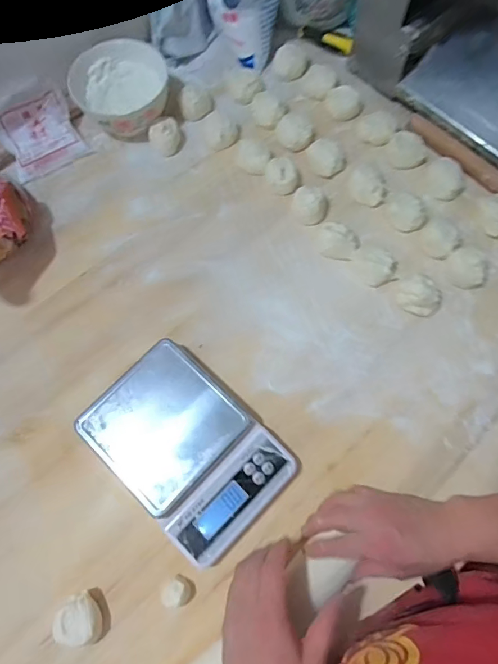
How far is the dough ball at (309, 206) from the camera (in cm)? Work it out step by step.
Endpoints: (309, 186), (309, 226)
Physical size ~ 5.4 cm
Size in the image = 226 - 186 = 40 px
Focal length ~ 450 px
Distance = focal length * physical size / size in the image = 450 * 5.4 / 40 = 60.8 cm
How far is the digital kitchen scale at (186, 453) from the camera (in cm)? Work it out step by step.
Endpoints: (119, 378), (255, 521)
Physical size ~ 22.7 cm
Size in the image = sqrt((255 - 119)**2 + (521 - 378)**2) = 197 px
Distance = focal length * physical size / size in the image = 450 * 22.7 / 197 = 51.9 cm
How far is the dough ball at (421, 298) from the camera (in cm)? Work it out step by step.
Endpoints: (396, 296), (441, 296)
Physical size ~ 5.8 cm
Size in the image = 441 - 396 = 45 px
Distance = focal length * physical size / size in the image = 450 * 5.8 / 45 = 58.0 cm
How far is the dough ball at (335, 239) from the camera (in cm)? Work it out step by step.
Endpoints: (315, 240), (359, 240)
Physical size ~ 5.8 cm
Size in the image = 359 - 315 = 44 px
Distance = focal length * physical size / size in the image = 450 * 5.8 / 44 = 59.3 cm
